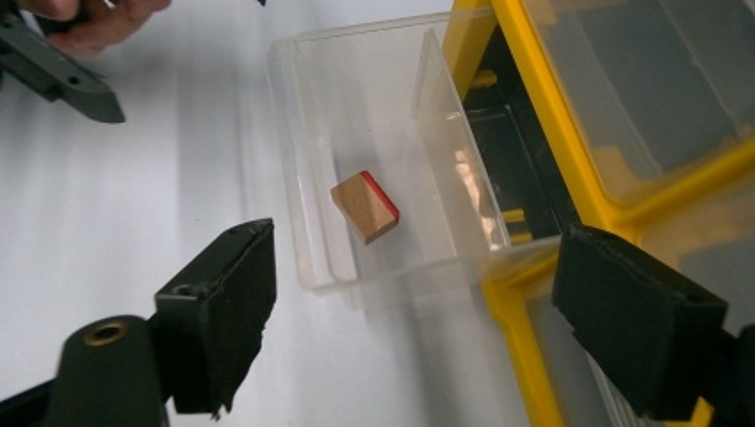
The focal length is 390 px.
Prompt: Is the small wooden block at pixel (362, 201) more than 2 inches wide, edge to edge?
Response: No.

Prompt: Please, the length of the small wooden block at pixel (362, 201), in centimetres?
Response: 3.7 centimetres.

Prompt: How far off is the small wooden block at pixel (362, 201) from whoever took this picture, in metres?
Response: 0.217 metres.

